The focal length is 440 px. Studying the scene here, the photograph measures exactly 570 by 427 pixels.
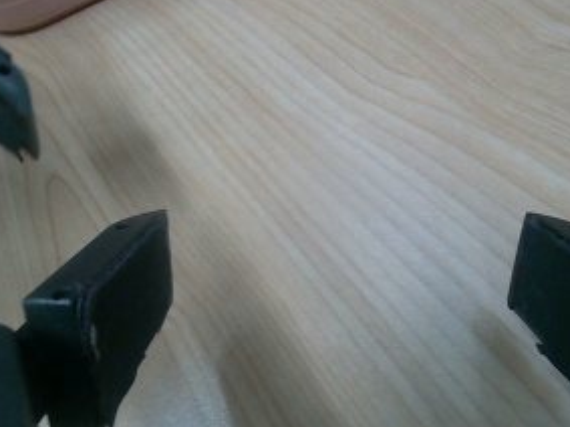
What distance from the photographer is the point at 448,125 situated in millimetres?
146

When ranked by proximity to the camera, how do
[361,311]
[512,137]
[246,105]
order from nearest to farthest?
1. [361,311]
2. [512,137]
3. [246,105]

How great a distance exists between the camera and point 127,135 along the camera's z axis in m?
0.170

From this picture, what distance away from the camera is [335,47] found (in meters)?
0.180

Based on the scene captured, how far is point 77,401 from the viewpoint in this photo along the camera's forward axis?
0.201 ft

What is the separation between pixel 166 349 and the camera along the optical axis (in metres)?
0.118

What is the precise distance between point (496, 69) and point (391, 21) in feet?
0.168

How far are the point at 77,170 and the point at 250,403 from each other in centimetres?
10.9

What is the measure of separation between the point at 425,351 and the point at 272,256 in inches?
1.93

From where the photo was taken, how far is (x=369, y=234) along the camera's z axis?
0.418 feet

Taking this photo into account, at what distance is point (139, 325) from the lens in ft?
0.253

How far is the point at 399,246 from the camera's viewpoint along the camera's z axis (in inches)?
4.86

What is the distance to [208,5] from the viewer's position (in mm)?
216

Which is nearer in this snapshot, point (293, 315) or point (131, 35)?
point (293, 315)

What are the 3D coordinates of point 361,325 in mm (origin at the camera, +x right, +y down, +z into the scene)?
(20, 29, 113)

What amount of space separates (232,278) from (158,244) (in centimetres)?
4.6

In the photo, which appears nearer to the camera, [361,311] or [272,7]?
[361,311]

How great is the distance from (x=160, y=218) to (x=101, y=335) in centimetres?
2.7

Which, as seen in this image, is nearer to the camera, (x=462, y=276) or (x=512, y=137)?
(x=462, y=276)

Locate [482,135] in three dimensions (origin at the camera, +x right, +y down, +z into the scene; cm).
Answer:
(6.5, -2.5, 14.1)

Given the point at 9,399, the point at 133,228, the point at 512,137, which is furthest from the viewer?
the point at 512,137

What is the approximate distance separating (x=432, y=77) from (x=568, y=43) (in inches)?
2.09

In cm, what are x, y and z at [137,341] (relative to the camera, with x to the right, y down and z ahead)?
(-2.5, 2.2, 7.6)
